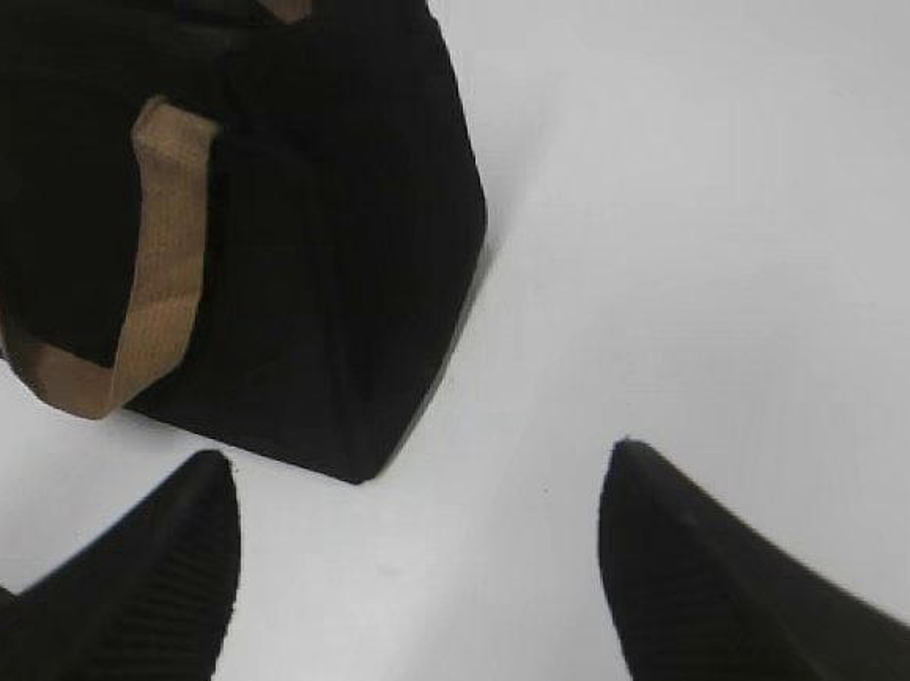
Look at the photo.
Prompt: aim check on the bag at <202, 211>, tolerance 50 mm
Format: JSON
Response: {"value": false}

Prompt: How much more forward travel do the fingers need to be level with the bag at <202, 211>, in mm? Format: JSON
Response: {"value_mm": 134}

